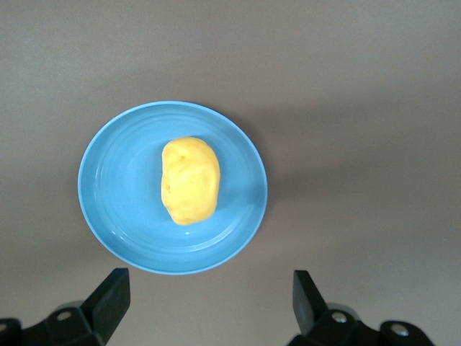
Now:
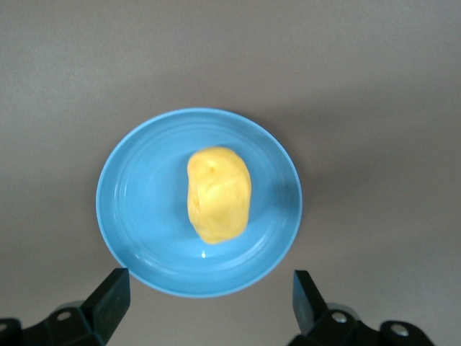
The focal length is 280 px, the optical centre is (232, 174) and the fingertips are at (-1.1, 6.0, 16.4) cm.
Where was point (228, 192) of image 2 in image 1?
[197, 178]
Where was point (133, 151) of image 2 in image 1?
[113, 139]
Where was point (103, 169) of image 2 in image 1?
[84, 154]
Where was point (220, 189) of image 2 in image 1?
[189, 175]
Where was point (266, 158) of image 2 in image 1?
[236, 149]
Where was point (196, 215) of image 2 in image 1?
[167, 199]
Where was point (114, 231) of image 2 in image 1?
[95, 213]
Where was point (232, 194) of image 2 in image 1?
[200, 180]
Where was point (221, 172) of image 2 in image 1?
[191, 160]
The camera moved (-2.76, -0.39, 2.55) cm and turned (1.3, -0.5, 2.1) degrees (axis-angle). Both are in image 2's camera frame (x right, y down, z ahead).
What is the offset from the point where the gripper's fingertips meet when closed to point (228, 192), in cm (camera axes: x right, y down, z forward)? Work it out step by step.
Same point in image 1: (197, 178)
Lens distortion: small
Without the rotation = (197, 178) rotated by (-1.3, 0.5, -2.1) degrees = (200, 186)
Parallax in x = 200 - 228 = -28 px
Pixels from centre = 200 - 232 = -32 px
Depth = (focal length * move right - pixels from centre * move ahead) / parallax = (280 * (-2.76) - (-32) * 2.55) / (-28) = (-772.8 - (-81.6)) / (-28) = -691.2 / (-28) = 24.7 cm
Right of the camera = (x - centre x) * depth / focal length = (228 - 232) * 24.7 / 280 = -0.4 cm
Down from the camera = (y - centre y) * depth / focal length = (192 - 174) * 24.7 / 280 = 1.6 cm
Offset = (right, down, depth) - fingertips = (-0.4, 1.6, 24.7) - (-1.1, 6.0, 16.4) = (0.7, -4.4, 8.3) cm
Between the fingers? no
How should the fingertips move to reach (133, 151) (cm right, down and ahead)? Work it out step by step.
Same point in image 1: (113, 139)
Lens distortion: small
Without the rotation = (113, 139) rotated by (-1.3, 0.5, -2.1) degrees = (115, 150)
Parallax in x = 115 - 133 = -18 px
Pixels from centre = 115 - 232 = -117 px
Depth = (focal length * move right - pixels from centre * move ahead) / parallax = (280 * (-2.76) - (-117) * 2.55) / (-18) = (-772.8 - (-298.35)) / (-18) = -474.45 / (-18) = 26.4 cm
Right of the camera = (x - centre x) * depth / focal length = (133 - 232) * 26.4 / 280 = -9.3 cm
Down from the camera = (y - centre y) * depth / focal length = (151 - 174) * 26.4 / 280 = -2.2 cm
Offset = (right, down, depth) - fingertips = (-9.3, -2.2, 26.4) - (-1.1, 6.0, 16.4) = (-8.2, -8.2, 10.0) cm
Between the fingers? no
